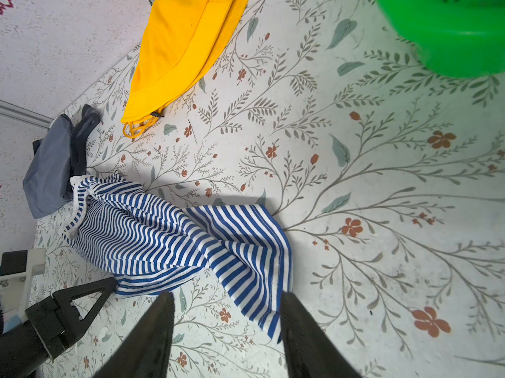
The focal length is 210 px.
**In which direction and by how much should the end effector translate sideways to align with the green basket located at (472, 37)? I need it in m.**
0.115m right

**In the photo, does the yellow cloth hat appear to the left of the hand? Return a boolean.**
True

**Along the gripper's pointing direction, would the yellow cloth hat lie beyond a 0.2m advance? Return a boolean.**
True

